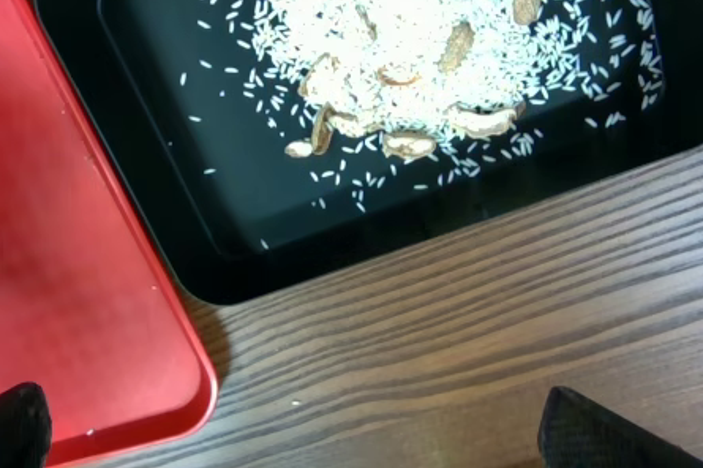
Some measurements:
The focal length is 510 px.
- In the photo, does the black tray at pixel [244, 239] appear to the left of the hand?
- Yes
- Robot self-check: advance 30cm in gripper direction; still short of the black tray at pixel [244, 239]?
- No
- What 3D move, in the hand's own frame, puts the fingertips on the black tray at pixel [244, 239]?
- 3.0cm to the left; 6.3cm down; 19.6cm forward
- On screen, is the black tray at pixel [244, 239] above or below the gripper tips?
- Above
